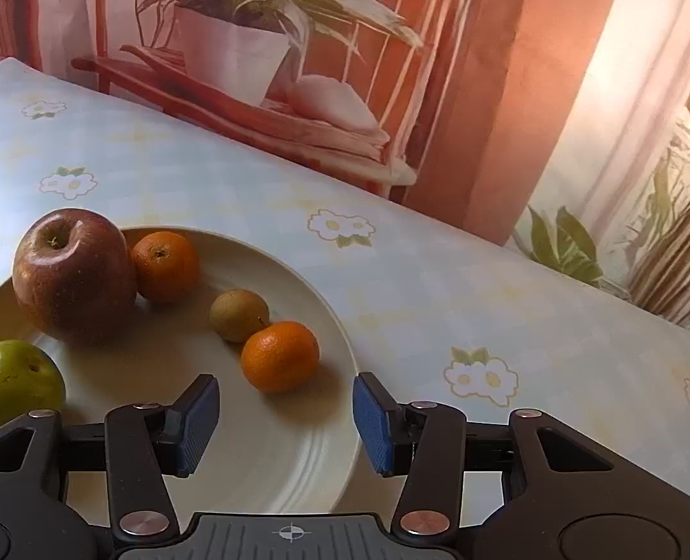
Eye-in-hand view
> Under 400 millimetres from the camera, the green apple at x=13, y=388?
yes
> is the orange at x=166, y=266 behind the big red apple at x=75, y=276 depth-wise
yes
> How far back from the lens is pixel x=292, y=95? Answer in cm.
It's 43 centimetres away.
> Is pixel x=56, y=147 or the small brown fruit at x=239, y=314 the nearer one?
The small brown fruit at x=239, y=314, by the look of it.
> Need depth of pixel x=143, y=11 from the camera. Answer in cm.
Maybe 43 centimetres.
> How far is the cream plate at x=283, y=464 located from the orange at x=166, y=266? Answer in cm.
It comes to 11 centimetres.
